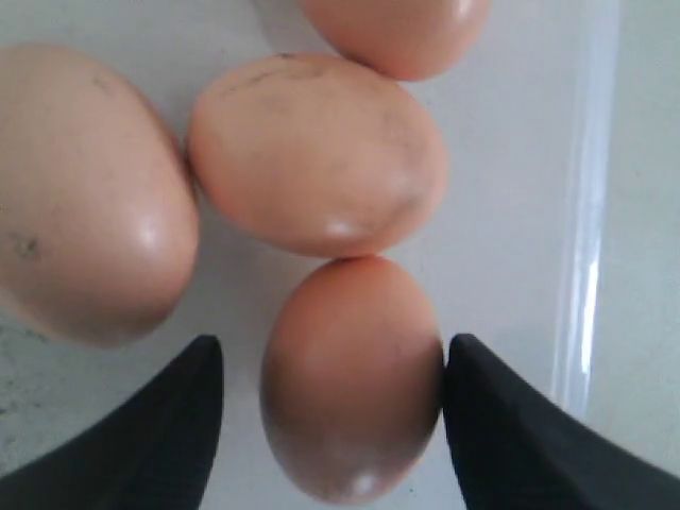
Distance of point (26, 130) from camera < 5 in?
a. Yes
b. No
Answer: a. Yes
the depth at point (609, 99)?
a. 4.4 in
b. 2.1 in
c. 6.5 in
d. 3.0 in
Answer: c. 6.5 in
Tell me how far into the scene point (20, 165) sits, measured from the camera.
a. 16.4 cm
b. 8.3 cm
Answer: b. 8.3 cm
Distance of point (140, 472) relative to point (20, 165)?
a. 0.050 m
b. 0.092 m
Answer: a. 0.050 m
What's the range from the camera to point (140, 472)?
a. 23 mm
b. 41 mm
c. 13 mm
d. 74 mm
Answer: d. 74 mm
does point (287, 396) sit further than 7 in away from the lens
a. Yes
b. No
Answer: b. No
